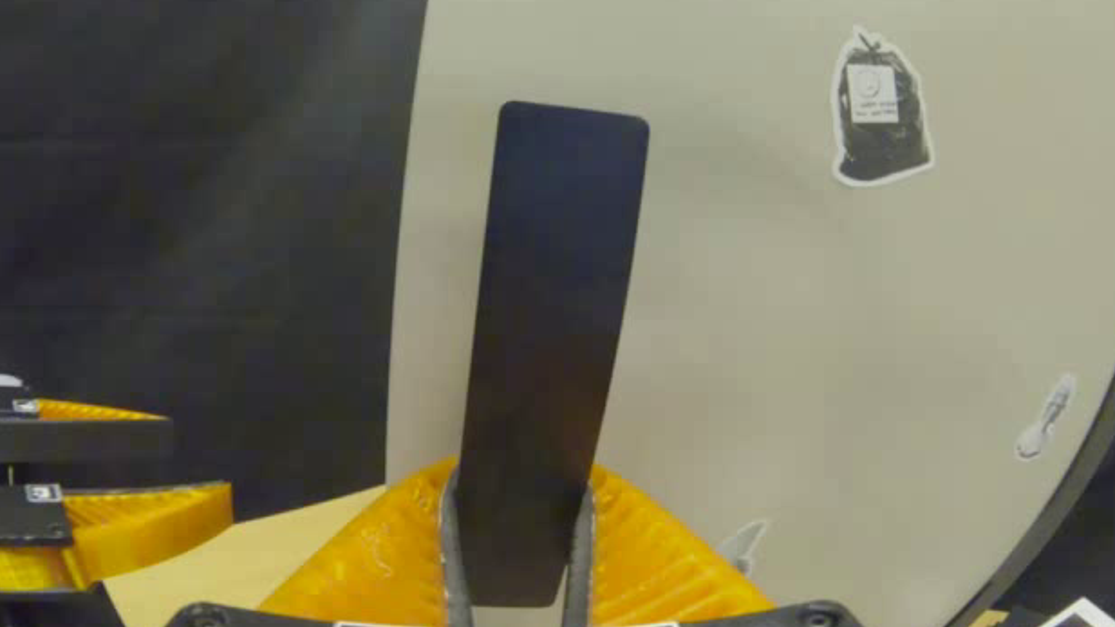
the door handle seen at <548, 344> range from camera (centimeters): 11.6
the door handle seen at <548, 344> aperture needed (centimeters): 2.9
